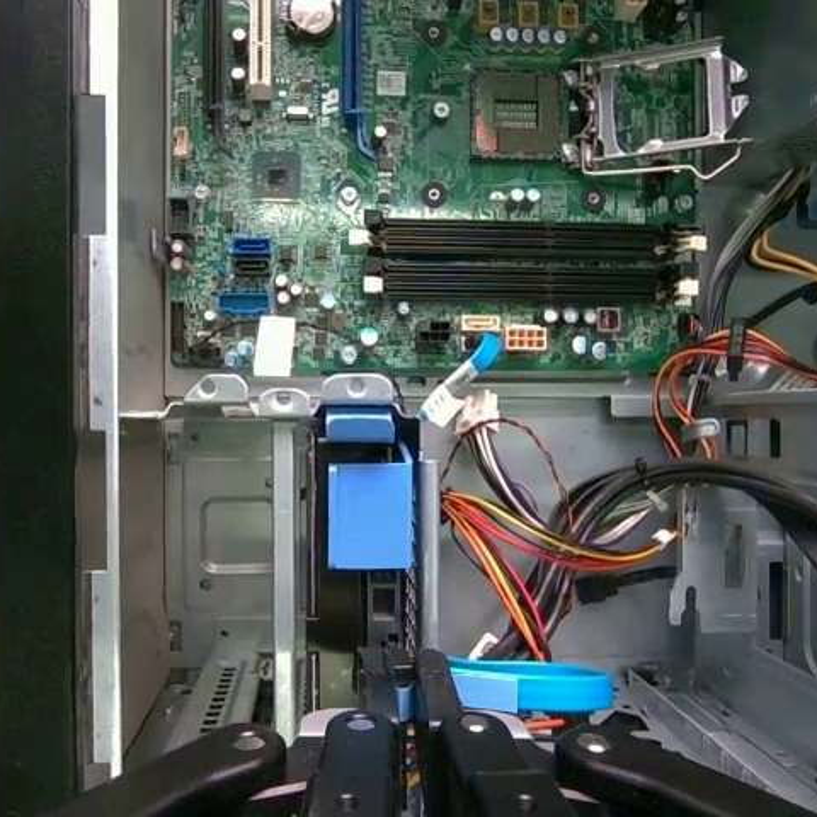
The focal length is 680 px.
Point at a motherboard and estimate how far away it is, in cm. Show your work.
Location: (378, 186)
Endpoints: (169, 187), (695, 187)
Apparent size = 695 - 169 = 526 px
Real size ≈ 24.7 cm
Depth = focal length * real size / apparent size = 680 * 24.7 / 526 = 31.9 cm
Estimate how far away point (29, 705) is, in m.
0.148
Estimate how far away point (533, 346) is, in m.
0.306
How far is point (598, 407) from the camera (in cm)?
32.9
